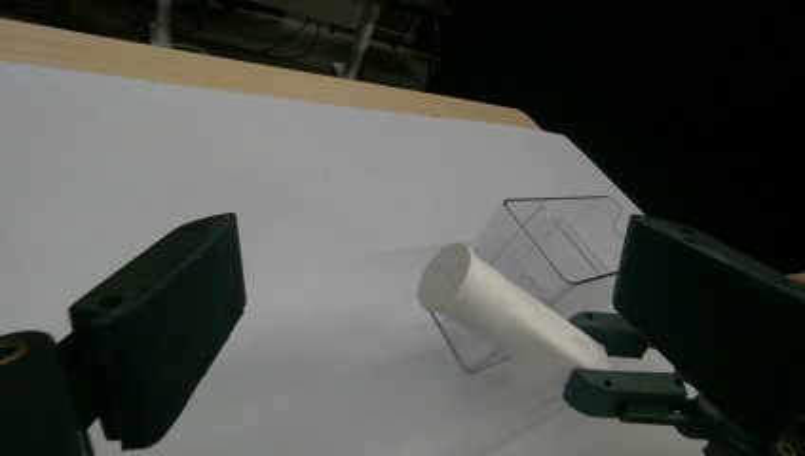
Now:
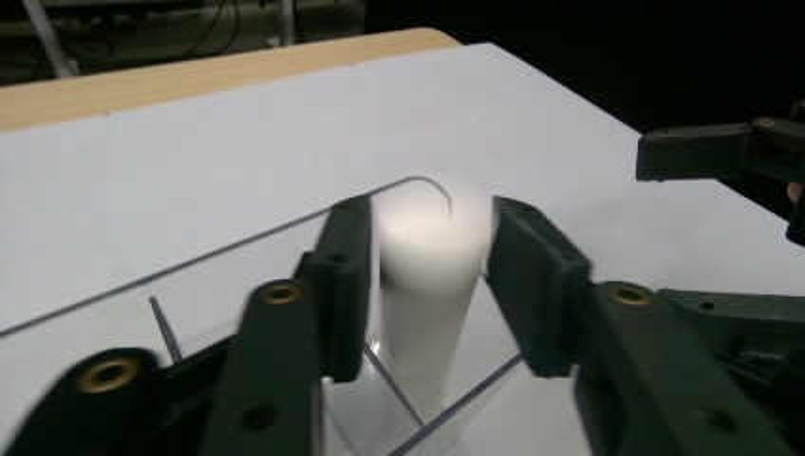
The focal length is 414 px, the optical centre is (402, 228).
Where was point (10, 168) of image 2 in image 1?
[323, 125]
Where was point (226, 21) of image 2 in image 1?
[306, 37]
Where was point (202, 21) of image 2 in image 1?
[280, 28]
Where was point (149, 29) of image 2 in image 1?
[234, 20]
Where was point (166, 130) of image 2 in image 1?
[394, 130]
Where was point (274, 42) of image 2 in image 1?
[338, 67]
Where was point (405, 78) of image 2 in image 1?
[516, 143]
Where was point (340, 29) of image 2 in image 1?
[393, 73]
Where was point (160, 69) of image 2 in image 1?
[365, 85]
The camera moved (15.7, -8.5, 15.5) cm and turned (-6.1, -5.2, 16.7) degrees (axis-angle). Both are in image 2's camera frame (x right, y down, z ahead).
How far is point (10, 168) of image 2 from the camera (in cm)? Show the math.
In image 1: (323, 125)
Lens distortion: small
Corrected for the turn = (323, 125) rotated by (6.1, 5.2, -16.7) degrees = (326, 102)
Disparity in x = 326 - 10 = 316 px
Pixels from centre = 326 - 402 = -76 px
Depth = (focal length × move right - pixels from centre × move ahead) / disparity = (414 × 15.7 - (-76) × 15.5) / 316 = (6499.8 - (-1178)) / 316 = 7677.8 / 316 = 24.3 cm
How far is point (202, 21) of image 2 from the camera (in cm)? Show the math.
In image 1: (280, 28)
Lens distortion: small
Corrected for the turn = (280, 28) rotated by (6.1, 5.2, -16.7) degrees = (255, 18)
Disparity in x = 255 - 202 = 53 px
Pixels from centre = 255 - 402 = -147 px
Depth = (focal length × move right - pixels from centre × move ahead) / disparity = (414 × 15.7 - (-147) × 15.5) / 53 = (6499.8 - (-2278.5)) / 53 = 8778.3 / 53 = 165.6 cm
